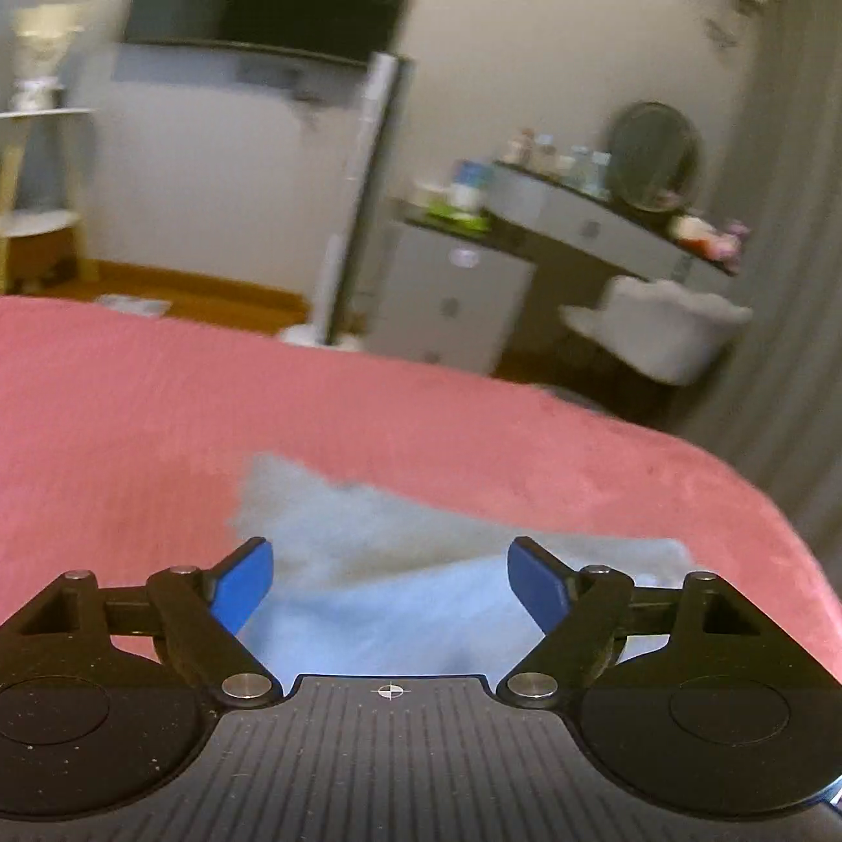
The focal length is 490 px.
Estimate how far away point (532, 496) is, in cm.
40.2
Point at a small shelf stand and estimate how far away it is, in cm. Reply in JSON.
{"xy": [31, 225], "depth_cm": 124.2}
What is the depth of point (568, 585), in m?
0.10
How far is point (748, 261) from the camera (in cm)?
122.5
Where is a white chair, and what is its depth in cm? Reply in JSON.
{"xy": [666, 323], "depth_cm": 114.1}
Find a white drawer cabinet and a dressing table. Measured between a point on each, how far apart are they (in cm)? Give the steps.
White drawer cabinet: pixel (452, 291), depth ≈ 133.8 cm
Dressing table: pixel (601, 219), depth ≈ 122.0 cm
Offset in the image plane ≈ 48.4 cm
Depth offset = 133.8 - 122.0 = 11.8 cm
Straight-line distance = √(offset in the image plane² + depth offset²) = √(48.4² + 11.8²) = 49.8 cm
